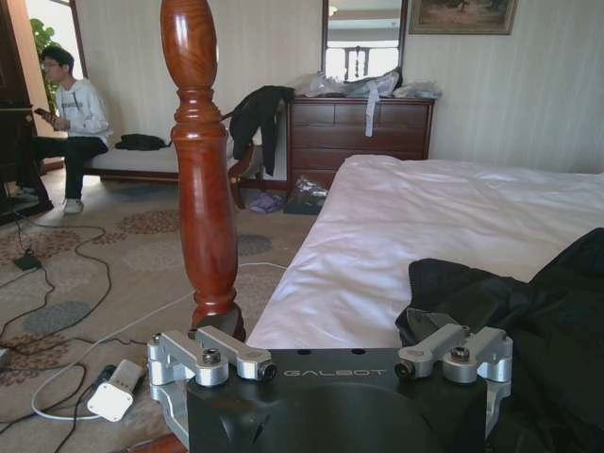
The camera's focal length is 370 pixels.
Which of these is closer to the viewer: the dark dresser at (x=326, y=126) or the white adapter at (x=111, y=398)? the white adapter
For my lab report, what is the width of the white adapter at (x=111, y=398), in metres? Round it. around 0.1 m
